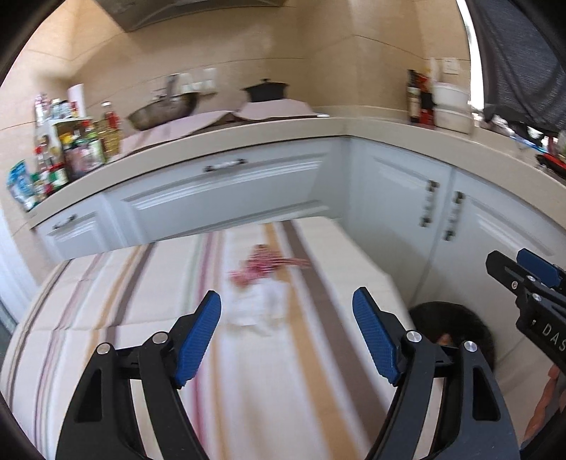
- closer to camera (the surface at column 410, row 254 vs the surface at column 357, row 106): surface at column 410, row 254
- direct distance the surface at column 406, row 340–the surface at column 410, row 254 (centimeters): 57.2
- depth margin the surface at column 135, row 130 over the surface at column 408, row 320 (centimeters): 45.8
